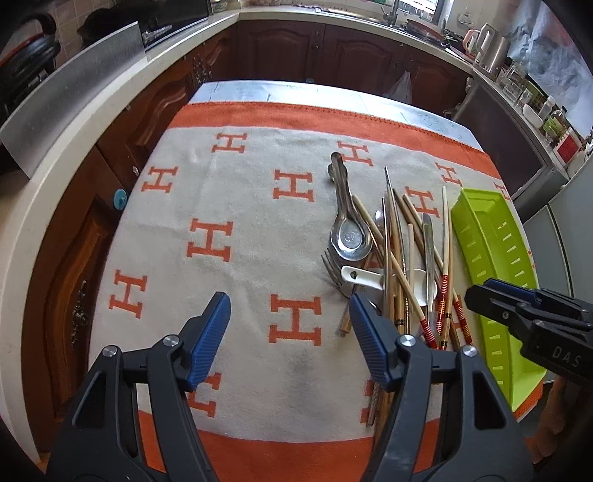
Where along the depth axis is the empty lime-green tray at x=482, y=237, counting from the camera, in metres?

Looks like 0.196 metres.

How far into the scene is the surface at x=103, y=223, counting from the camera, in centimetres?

The depth is 27.9 centimetres.

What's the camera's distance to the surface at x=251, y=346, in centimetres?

Looks like 17.7 centimetres.

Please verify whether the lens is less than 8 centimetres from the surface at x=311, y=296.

no

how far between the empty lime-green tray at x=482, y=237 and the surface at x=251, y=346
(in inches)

About 10.8 inches, straight-line.

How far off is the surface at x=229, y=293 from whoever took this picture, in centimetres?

Maybe 19.8 centimetres.

